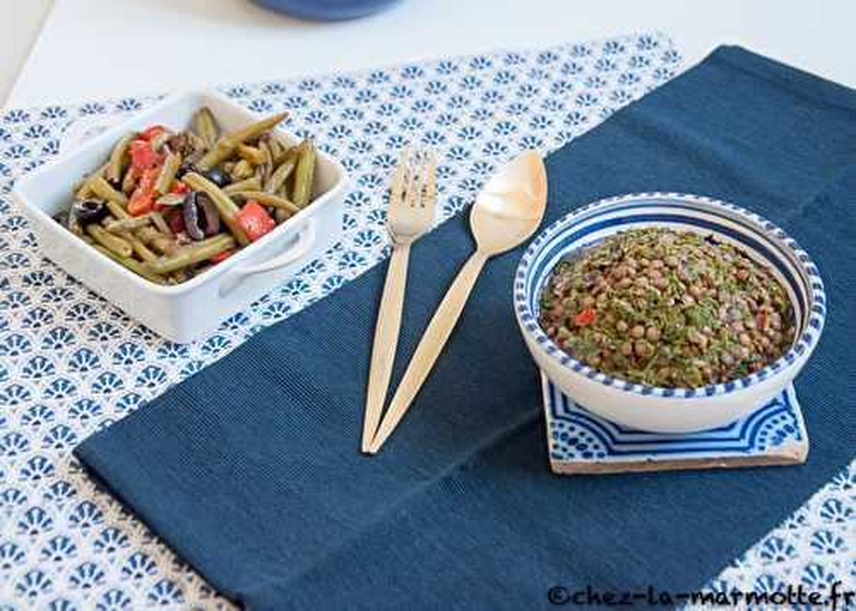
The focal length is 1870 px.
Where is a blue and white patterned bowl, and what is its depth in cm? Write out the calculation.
Position in the image: (668, 399)
Endpoints: (514, 303), (822, 320)
Size in pixels = √((822 - 514)² + (320 - 303)²) = 308 px
Actual size ≈ 13.6 cm
Distance from the camera = focal length · actual size / size in pixels = 1870 · 13.6 / 308 = 82.6 cm
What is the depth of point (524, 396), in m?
0.85
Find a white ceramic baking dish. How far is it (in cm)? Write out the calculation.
Position in the image: (208, 286)
Endpoints: (26, 214), (331, 245)
Size in pixels = √((331 - 26)² + (245 - 214)²) = 307 px
Actual size ≈ 14.6 cm
Distance from the camera = focal length · actual size / size in pixels = 1870 · 14.6 / 307 = 88.9 cm
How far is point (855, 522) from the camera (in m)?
0.81
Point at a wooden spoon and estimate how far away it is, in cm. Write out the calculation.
Position in the image: (492, 237)
Endpoints: (372, 452), (536, 154)
Size in pixels = √((536 - 372)² + (452 - 154)²) = 340 px
Actual size ≈ 17.2 cm
Distance from the camera = focal length · actual size / size in pixels = 1870 · 17.2 / 340 = 94.6 cm
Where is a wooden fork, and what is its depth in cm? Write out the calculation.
Position in the image: (392, 300)
Endpoints: (365, 450), (420, 153)
Size in pixels = √((420 - 365)² + (450 - 153)²) = 302 px
Actual size ≈ 15.5 cm
Distance from the camera = focal length · actual size / size in pixels = 1870 · 15.5 / 302 = 96.0 cm
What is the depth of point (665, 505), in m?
0.80
